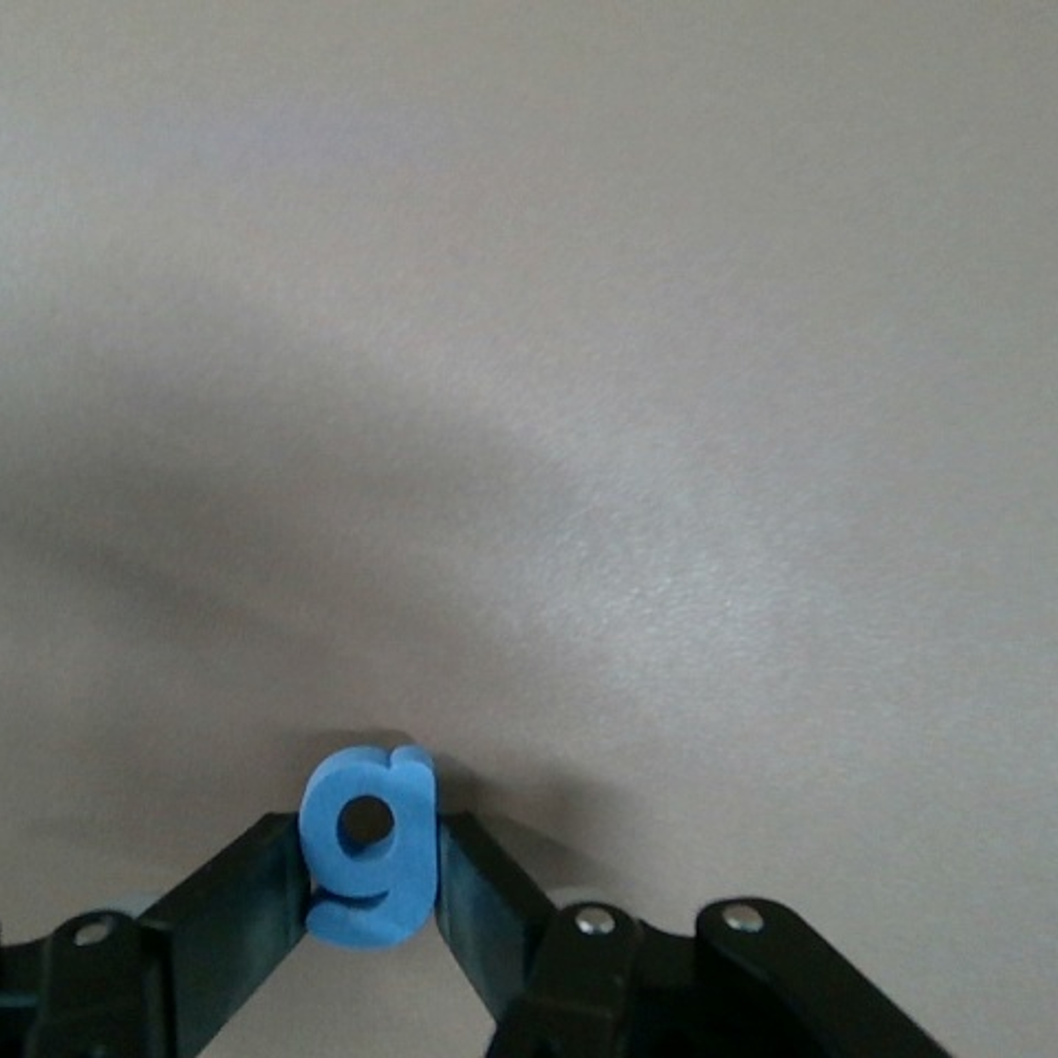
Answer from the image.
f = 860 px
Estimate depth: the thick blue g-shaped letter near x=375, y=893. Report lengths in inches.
The camera is separated from the thick blue g-shaped letter near x=375, y=893 by 5.6 inches.
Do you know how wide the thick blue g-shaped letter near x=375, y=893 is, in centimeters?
To fit around the thick blue g-shaped letter near x=375, y=893, the fingers should spread 2.2 centimeters.
